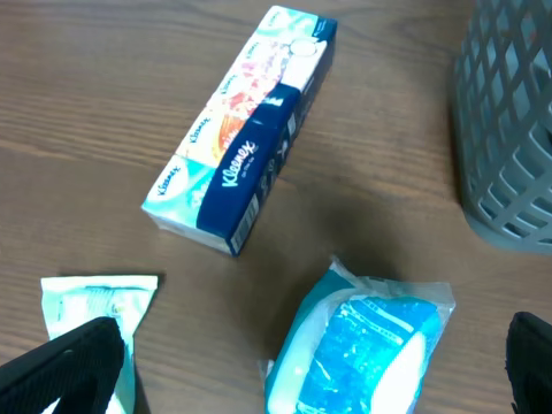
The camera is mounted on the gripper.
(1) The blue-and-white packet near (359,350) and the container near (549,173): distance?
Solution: About 15.6 centimetres.
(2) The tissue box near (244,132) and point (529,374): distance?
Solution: About 27.0 centimetres.
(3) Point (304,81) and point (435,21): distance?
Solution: About 24.3 centimetres.
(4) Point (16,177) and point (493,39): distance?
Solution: About 43.0 centimetres.
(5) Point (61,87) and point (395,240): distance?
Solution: About 39.0 centimetres.
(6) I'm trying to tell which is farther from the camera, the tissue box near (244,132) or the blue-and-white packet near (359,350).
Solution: the tissue box
